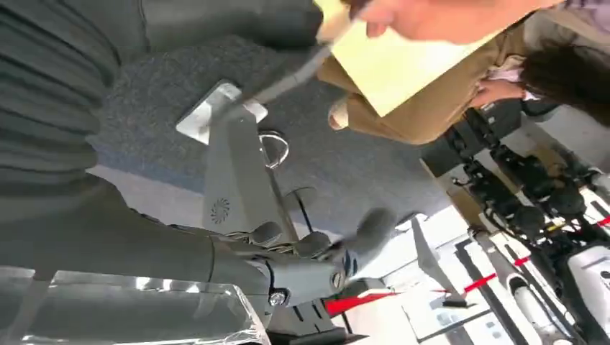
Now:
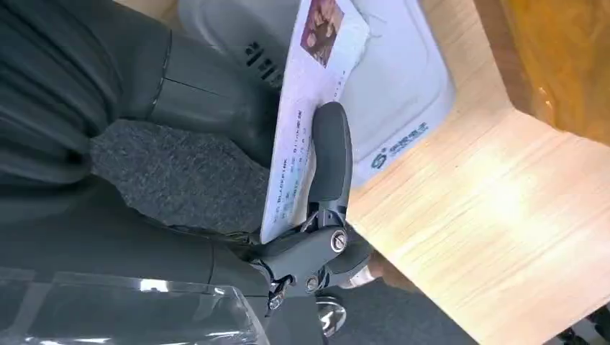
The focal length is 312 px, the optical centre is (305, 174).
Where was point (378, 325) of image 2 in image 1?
[318, 160]
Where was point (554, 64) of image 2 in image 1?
out of view
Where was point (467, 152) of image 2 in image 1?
out of view
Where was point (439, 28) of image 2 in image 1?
out of view
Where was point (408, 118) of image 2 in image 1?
out of view
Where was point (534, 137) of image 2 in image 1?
out of view
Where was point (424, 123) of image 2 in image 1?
out of view
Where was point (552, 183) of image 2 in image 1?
out of view
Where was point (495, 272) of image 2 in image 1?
out of view
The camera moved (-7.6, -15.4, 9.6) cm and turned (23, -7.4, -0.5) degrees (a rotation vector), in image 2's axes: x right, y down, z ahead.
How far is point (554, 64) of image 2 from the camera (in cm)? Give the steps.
In image 1: out of view, so can't triangulate
Depth by eye ≈ 14.4 cm
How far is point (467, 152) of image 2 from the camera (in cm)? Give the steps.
In image 1: out of view, so can't triangulate
Depth by eye ≈ 21.8 cm
